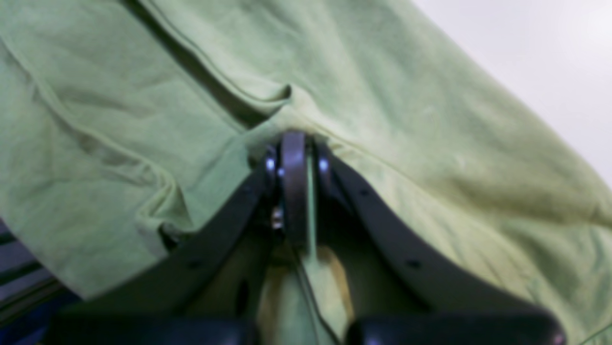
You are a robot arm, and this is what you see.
pixel (464, 260) range from camera (cm) = 12.4
measured depth of pixel (563, 37) (cm) = 12.7
pixel (370, 131) camera range (cm) = 12.4
camera depth of pixel (281, 21) (cm) = 12.2
